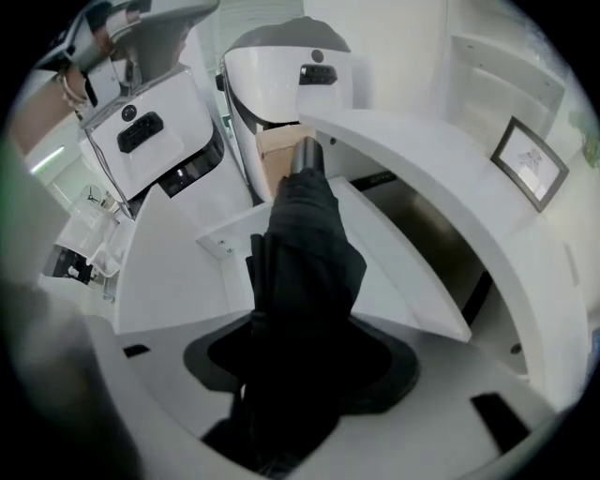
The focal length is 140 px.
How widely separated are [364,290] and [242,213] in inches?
9.75

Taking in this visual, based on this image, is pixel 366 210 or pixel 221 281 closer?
pixel 366 210

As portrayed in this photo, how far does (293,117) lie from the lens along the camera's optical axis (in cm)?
43.2

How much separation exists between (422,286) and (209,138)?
0.736 metres

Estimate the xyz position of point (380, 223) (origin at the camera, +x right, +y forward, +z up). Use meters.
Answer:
(0.121, 0.199, 0.026)

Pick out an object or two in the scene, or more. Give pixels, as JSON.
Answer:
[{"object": "umbrella", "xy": [305, 235]}]

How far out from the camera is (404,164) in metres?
0.081

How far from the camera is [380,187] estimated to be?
329mm

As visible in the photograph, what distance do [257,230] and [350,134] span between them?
0.216 meters

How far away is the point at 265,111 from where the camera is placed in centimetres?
40.1

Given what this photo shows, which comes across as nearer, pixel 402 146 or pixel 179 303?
pixel 402 146

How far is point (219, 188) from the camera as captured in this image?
21.59 inches

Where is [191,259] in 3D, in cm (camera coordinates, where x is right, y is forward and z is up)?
(-17.9, 19.8, -3.1)

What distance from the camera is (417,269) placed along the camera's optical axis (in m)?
0.155

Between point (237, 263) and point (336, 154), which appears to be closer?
point (336, 154)

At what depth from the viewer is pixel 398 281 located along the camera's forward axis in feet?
0.653

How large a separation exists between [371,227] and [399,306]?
14.1cm

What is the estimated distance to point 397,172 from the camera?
0.090 m
